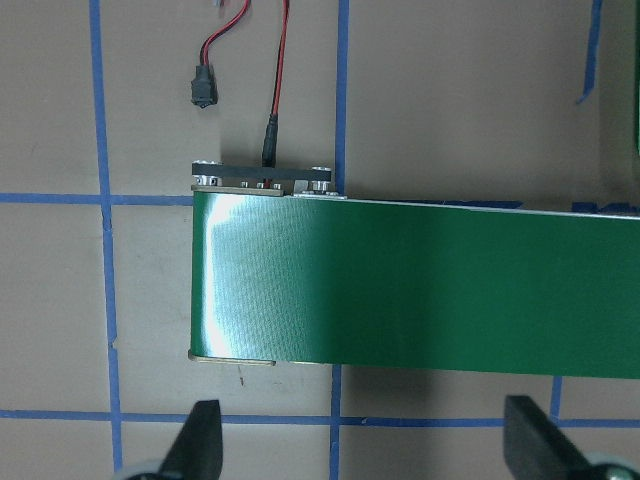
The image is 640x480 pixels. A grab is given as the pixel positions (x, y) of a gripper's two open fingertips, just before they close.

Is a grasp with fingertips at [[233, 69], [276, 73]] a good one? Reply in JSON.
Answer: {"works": false, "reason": "misses"}

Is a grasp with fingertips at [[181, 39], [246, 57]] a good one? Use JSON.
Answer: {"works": false, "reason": "misses"}

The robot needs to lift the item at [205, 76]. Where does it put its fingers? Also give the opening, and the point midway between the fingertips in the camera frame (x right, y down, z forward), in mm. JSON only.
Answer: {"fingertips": [[184, 84], [227, 88]], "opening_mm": 42, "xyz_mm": [-114, -151, 452]}

